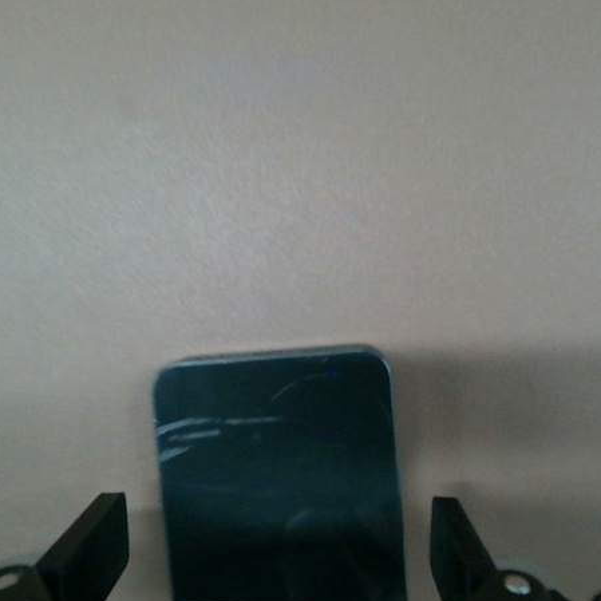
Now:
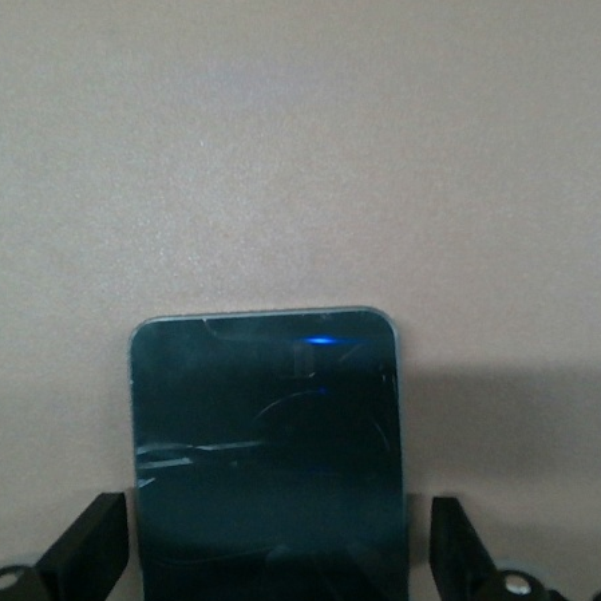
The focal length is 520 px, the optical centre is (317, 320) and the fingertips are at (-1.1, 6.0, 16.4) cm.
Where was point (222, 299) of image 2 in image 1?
[233, 338]
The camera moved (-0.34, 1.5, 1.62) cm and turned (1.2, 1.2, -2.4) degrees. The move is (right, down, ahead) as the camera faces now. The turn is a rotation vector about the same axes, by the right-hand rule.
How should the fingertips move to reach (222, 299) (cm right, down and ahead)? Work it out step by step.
Match in image 1: (233, 338)
Lens distortion: small
With the camera's turn undone = (233, 338) rotated by (-1.2, -1.2, 2.4) degrees = (221, 345)
Parallax in y = 345 - 299 = 46 px
Pixels from centre = 345 - 320 = 25 px
Depth = (focal length · move down - pixels from centre · move ahead) / parallax = (520 · 1.5 - 25 · 1.62) / 46 = (780 - 40.5) / 46 = 739.5 / 46 = 16.1 cm
Right of the camera = (x - centre x) · depth / focal length = (222 - 317) · 16.1 / 520 = -2.9 cm
Down from the camera = (y - centre y) · depth / focal length = (299 - 320) · 16.1 / 520 = -0.7 cm
Offset = (right, down, depth) - fingertips = (-2.9, -0.7, 16.1) - (-1.1, 6.0, 16.4) = (-1.8, -6.7, -0.3) cm
Between the fingers? no
